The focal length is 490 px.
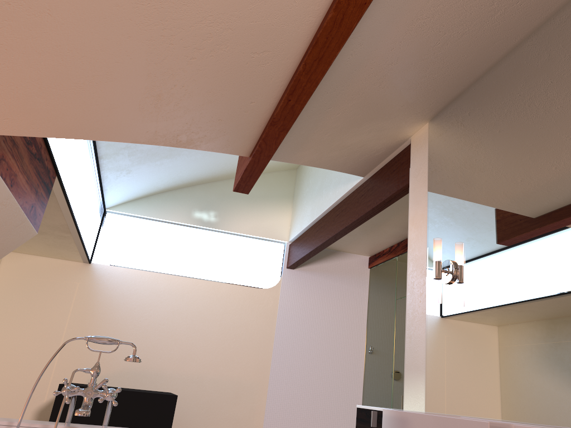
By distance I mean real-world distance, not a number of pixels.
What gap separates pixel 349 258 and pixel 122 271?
101 inches

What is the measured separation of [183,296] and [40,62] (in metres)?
3.99

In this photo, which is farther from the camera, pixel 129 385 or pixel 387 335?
pixel 387 335

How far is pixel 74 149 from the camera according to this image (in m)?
3.32

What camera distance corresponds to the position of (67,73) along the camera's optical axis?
1500 millimetres

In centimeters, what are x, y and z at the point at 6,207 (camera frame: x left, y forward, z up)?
(122, 217, 12)

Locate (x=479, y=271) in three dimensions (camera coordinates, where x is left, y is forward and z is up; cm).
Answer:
(-87, 222, -17)

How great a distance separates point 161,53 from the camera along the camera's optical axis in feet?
5.21

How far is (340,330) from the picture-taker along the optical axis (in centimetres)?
559

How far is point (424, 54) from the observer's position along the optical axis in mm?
2189

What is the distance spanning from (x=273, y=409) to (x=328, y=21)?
14.2 ft

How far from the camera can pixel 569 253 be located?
1759 millimetres

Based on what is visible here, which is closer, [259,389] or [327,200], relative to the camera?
[327,200]

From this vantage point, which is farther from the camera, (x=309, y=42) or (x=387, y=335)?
(x=387, y=335)

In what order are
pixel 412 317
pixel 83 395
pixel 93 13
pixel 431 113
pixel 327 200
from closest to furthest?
pixel 93 13 < pixel 83 395 < pixel 412 317 < pixel 431 113 < pixel 327 200

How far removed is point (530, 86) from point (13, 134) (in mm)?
2093

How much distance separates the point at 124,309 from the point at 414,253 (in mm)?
3264

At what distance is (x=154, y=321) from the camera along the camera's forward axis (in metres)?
5.05

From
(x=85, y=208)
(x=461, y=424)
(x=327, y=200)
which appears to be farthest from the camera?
(x=327, y=200)

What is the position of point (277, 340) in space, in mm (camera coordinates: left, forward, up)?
(88, 5356, -1155)

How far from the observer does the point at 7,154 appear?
196 cm

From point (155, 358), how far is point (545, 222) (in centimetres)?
403

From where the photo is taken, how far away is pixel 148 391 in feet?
13.6
